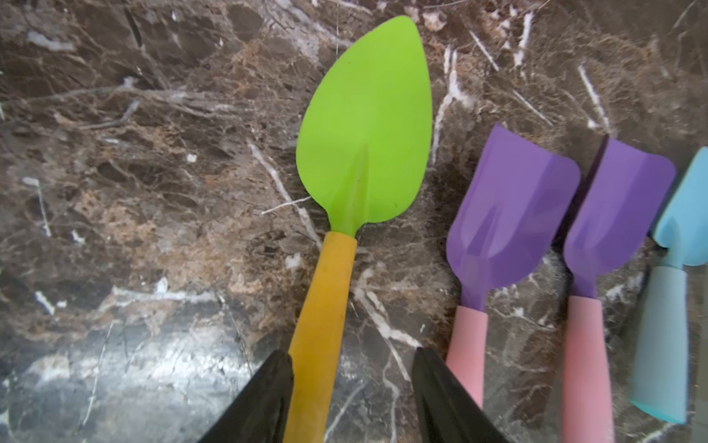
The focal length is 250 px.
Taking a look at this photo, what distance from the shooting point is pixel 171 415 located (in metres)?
0.118

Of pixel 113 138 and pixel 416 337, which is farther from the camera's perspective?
pixel 416 337

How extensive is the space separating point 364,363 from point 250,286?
0.076m

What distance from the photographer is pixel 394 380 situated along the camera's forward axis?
0.148m

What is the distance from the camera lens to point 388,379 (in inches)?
5.78

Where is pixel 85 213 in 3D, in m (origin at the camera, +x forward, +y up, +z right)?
(0.109, 0.003, -0.118)

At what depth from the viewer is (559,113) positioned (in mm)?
182

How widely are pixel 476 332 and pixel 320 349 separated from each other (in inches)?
3.64

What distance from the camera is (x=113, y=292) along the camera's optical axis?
0.112 m

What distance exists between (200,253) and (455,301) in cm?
14.9

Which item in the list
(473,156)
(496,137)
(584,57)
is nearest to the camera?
(496,137)

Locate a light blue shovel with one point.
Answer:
(686, 215)

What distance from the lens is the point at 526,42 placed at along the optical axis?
174 mm

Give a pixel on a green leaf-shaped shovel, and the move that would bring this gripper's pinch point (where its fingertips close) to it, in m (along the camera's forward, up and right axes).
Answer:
(365,134), offset (0.041, 0.095, 0.006)

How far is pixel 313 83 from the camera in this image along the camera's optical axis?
136mm

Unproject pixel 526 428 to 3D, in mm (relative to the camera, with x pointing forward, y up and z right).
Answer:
(174, -137, 122)

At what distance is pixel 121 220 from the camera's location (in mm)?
113

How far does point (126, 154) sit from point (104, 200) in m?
0.022

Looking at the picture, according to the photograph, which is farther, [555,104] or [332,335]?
[555,104]
